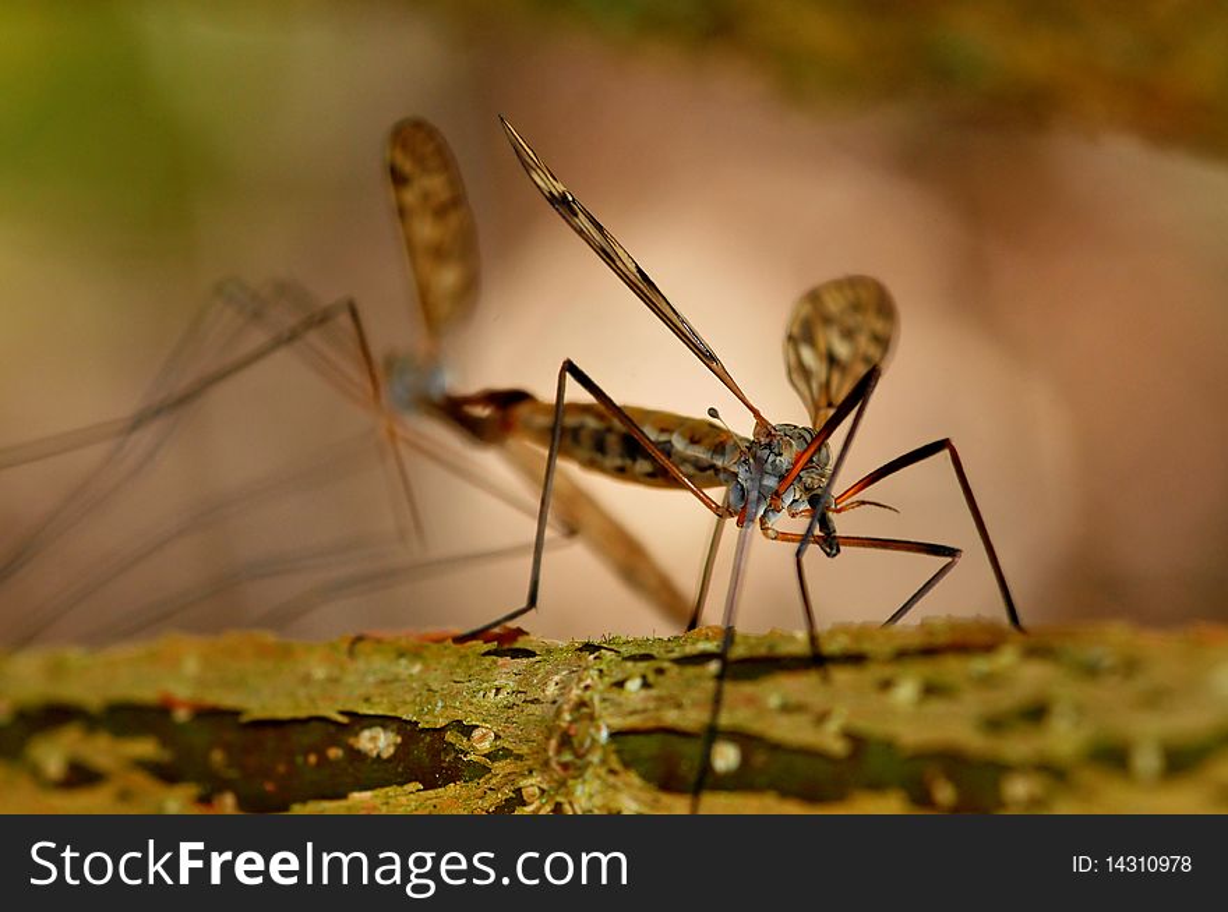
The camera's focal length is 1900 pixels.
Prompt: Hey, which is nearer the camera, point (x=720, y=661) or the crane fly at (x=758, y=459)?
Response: Point (x=720, y=661).

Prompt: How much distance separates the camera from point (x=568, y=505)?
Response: ~0.095 m.

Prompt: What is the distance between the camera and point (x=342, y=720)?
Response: ~0.063 m.

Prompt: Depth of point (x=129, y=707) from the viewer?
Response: ~0.063 m.

